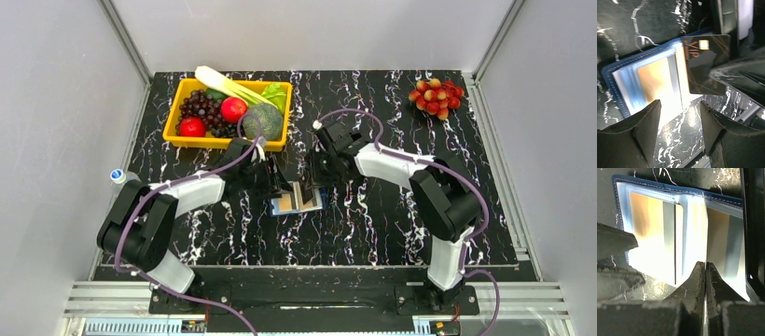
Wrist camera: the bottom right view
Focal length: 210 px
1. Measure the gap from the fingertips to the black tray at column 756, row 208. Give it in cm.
6.1 centimeters
